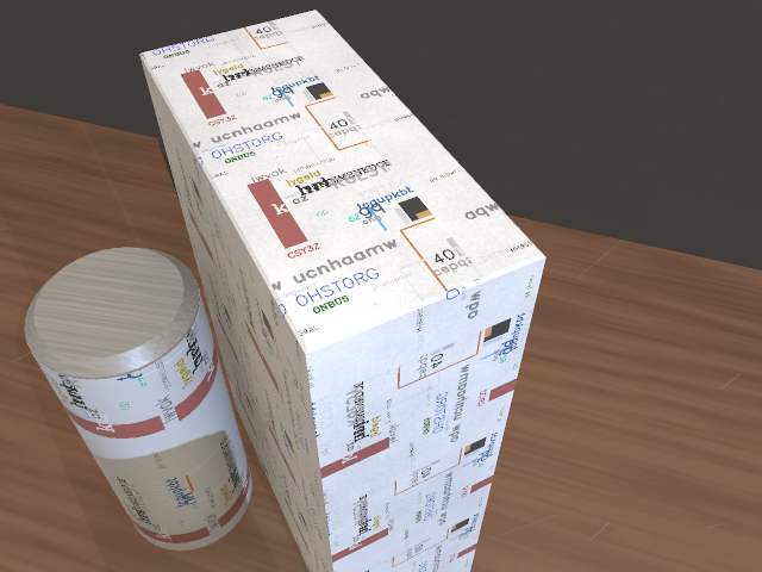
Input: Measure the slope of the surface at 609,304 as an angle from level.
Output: 0 deg.
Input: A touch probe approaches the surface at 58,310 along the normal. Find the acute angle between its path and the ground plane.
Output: 90 deg.
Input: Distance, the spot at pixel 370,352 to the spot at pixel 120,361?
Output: 95 mm.
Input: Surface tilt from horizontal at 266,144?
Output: 0 deg.
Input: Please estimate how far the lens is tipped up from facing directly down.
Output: 42 deg.
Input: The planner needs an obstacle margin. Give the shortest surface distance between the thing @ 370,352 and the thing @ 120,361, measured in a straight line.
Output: 6 mm.
